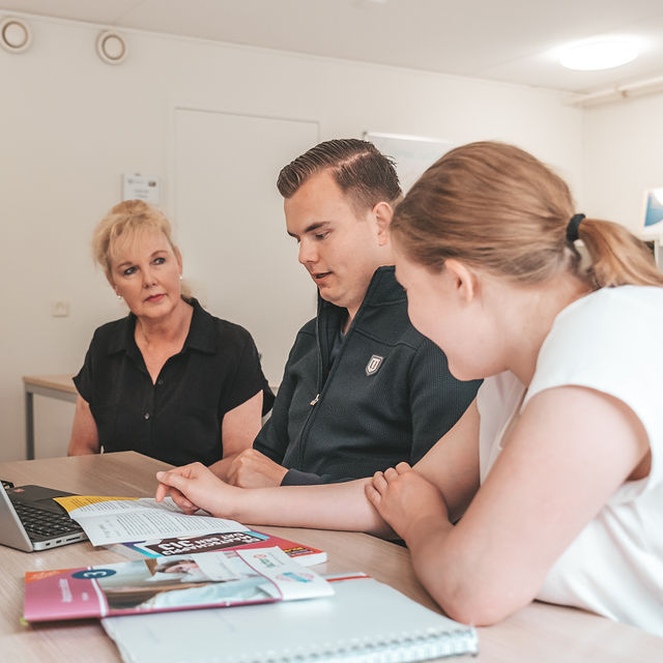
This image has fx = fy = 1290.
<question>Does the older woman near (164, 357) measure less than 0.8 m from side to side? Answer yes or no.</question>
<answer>yes</answer>
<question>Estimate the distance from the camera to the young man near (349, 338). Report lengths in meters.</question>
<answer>2.16</answer>
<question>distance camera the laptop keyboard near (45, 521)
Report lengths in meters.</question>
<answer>1.83</answer>
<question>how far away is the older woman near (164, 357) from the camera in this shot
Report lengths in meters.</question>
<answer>2.81</answer>
